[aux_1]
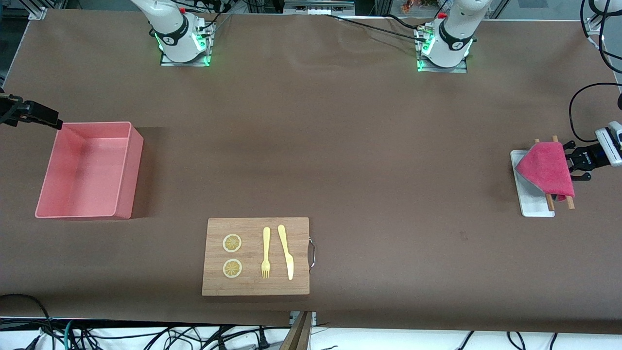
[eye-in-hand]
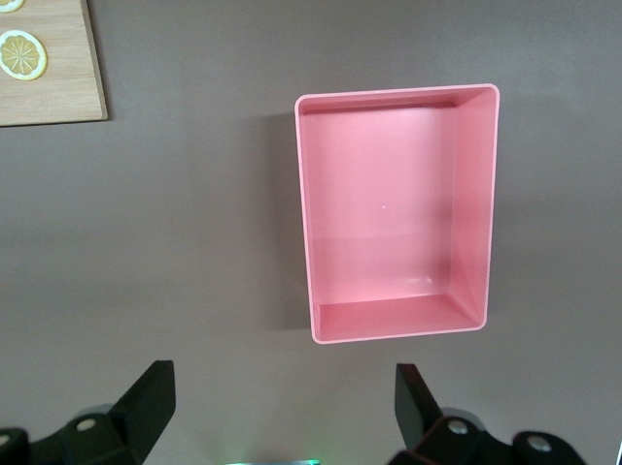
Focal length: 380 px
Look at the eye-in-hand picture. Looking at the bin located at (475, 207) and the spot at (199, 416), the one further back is the spot at (199, 416).
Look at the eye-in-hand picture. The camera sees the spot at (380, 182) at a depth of 558 millimeters.
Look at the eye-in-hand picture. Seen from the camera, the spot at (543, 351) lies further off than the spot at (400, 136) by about 105 millimeters.
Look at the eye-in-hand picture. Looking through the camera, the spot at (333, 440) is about 675 millimeters away.
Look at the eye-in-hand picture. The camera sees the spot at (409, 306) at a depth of 581 millimeters.
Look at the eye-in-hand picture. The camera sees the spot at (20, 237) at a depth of 552 millimeters.
